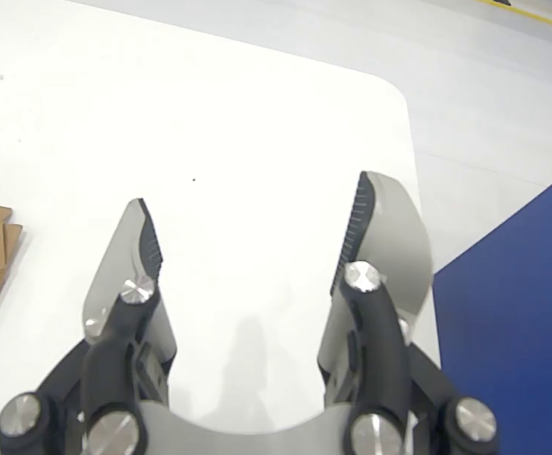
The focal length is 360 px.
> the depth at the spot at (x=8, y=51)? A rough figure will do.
37 centimetres
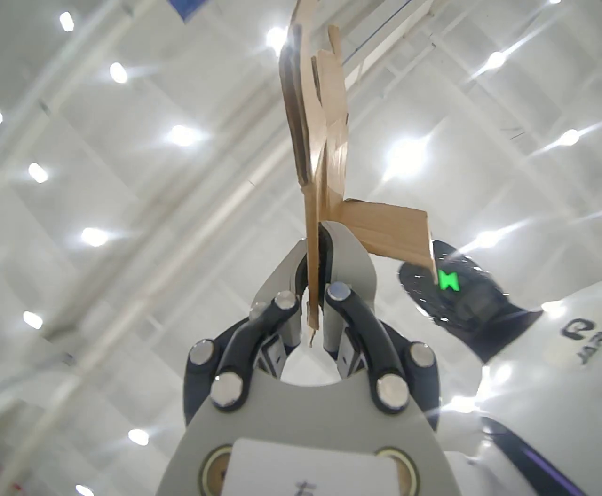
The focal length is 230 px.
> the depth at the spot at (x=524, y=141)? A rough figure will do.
303 centimetres
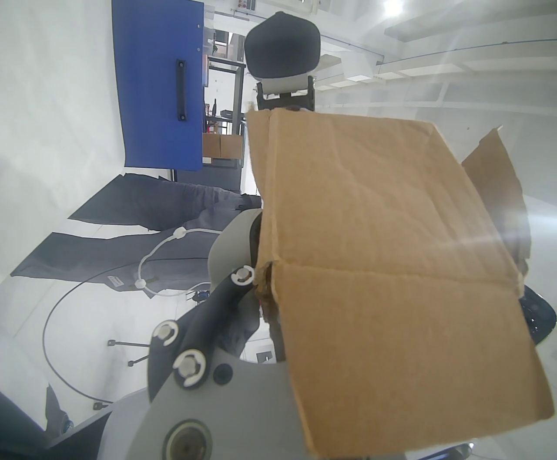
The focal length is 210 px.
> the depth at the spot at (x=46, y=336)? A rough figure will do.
102 centimetres
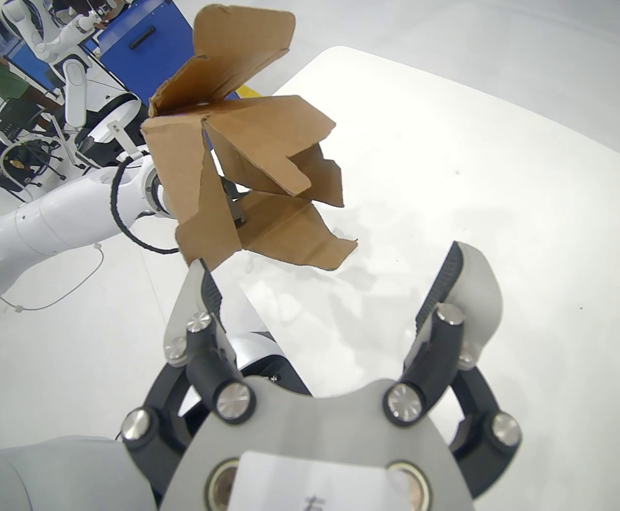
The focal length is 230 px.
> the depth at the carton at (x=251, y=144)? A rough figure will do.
13 centimetres
